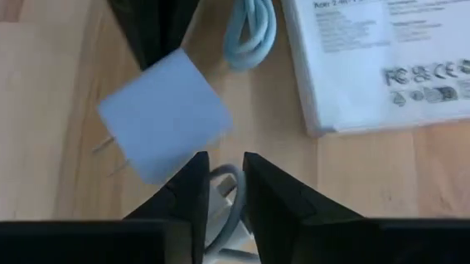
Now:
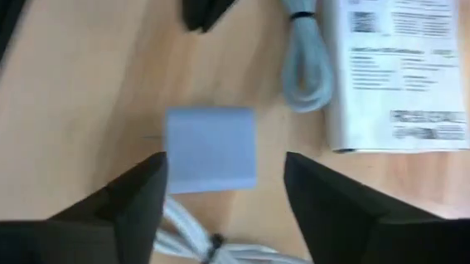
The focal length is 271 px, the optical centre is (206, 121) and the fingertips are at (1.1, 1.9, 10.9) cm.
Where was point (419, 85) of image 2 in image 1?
[416, 32]
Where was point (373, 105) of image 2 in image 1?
[353, 69]
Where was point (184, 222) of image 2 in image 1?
out of view
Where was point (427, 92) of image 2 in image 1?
[433, 41]
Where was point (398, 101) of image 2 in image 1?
[389, 58]
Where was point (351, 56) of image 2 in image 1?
[315, 14]
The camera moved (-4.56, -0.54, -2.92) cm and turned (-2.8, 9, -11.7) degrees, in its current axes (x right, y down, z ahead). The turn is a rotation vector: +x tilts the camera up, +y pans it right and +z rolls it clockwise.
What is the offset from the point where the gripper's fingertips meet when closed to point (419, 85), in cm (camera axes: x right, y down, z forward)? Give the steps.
Match in image 1: (416, 32)
Lens distortion: small
Without the rotation = (416, 32) rotated by (2.8, -9, 11.7) degrees = (370, 64)
Parallax in x = 370 - 419 = -49 px
Pixels from centre = 370 - 206 = 164 px
Depth = (focal length × move right - pixels from centre × move ahead) / parallax = (271 × (-4.56) - 164 × (-2.92)) / (-49) = (-1235.76 - (-478.88)) / (-49) = -756.88 / (-49) = 15.4 cm
Right of the camera = (x - centre x) × depth / focal length = (419 - 206) × 15.4 / 271 = 12.1 cm
Down from the camera = (y - centre y) × depth / focal length = (85 - 121) × 15.4 / 271 = -2.0 cm
From the fingertips = (right, down, depth) - fingertips = (12.1, -2.0, 15.4) - (1.1, 1.9, 10.9) = (11.0, -3.9, 4.5) cm
If I closed now, would that point be between the fingertips? no
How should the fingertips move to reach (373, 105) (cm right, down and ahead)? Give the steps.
Match in image 1: (353, 69)
Lens distortion: small
Without the rotation = (353, 69) rotated by (2.8, -9, 11.7) degrees = (311, 84)
Parallax in x = 311 - 373 = -62 px
Pixels from centre = 311 - 206 = 105 px
Depth = (focal length × move right - pixels from centre × move ahead) / parallax = (271 × (-4.56) - 105 × (-2.92)) / (-62) = (-1235.76 - (-306.6)) / (-62) = -929.16 / (-62) = 15.0 cm
Right of the camera = (x - centre x) × depth / focal length = (373 - 206) × 15.0 / 271 = 9.2 cm
Down from the camera = (y - centre y) × depth / focal length = (105 - 121) × 15.0 / 271 = -0.9 cm
From the fingertips = (right, down, depth) - fingertips = (9.2, -0.9, 15.0) - (1.1, 1.9, 10.9) = (8.1, -2.8, 4.1) cm
If I closed now, would that point be between the fingertips? no
